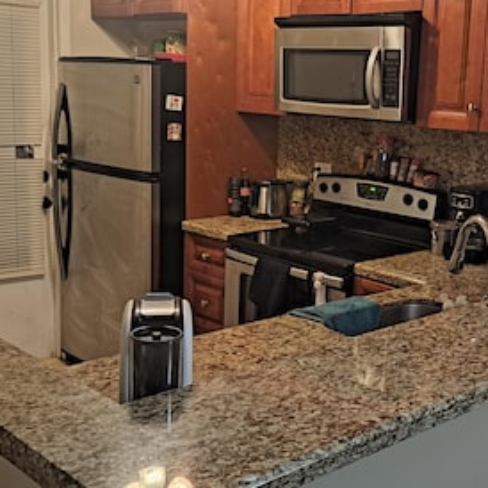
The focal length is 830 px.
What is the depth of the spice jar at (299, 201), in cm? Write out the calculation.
Edge pixels: (300, 180), (297, 217)
Real size ≈ 18.1 cm
Size in the image = sqrt((300 - 297)^2 + (217 - 180)^2) = 37 px
Distance from the camera = focal length * real size / size in the image = 830 * 18.1 / 37 = 406.0 cm
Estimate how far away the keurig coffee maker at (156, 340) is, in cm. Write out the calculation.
Edge pixels: (157, 291), (156, 394)
Real size ≈ 16.1 cm
Size in the image = sqrt((157 - 156)^2 + (394 - 291)^2) = 103 px
Distance from the camera = focal length * real size / size in the image = 830 * 16.1 / 103 = 129.7 cm
